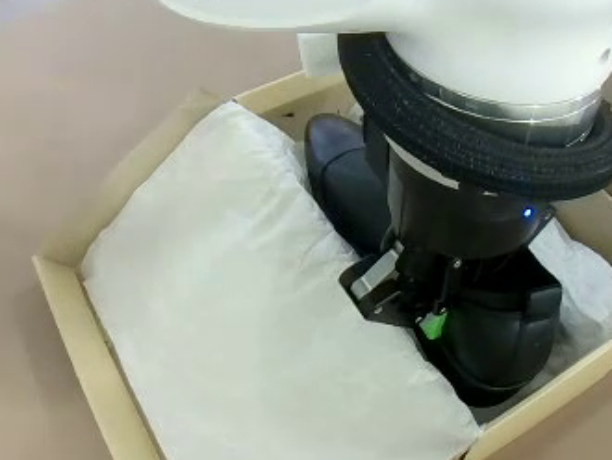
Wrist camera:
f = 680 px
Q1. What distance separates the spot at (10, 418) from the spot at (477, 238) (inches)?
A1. Around 17.2 in.

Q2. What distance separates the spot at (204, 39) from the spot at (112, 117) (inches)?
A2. Around 5.7 in.

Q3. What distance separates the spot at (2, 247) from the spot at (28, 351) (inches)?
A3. Around 5.1 in.

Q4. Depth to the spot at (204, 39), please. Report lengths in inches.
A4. Around 30.1 in.

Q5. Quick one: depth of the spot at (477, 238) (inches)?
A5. Around 10.8 in.

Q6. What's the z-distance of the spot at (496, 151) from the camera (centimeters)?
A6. Around 21.7 cm.

